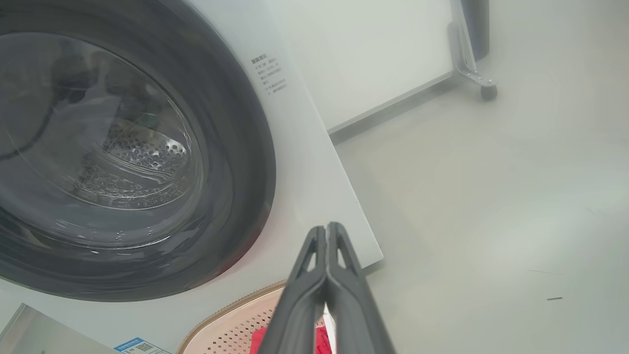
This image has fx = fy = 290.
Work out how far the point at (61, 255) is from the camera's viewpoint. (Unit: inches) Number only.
16.4
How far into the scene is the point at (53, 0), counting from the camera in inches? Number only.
11.3
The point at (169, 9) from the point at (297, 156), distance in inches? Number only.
8.6
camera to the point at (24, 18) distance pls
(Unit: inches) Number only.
11.5
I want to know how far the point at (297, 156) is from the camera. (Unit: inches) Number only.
16.6
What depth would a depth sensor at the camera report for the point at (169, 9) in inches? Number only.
11.2
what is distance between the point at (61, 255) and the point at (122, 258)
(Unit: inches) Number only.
3.1
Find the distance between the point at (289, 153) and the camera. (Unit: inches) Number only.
16.4
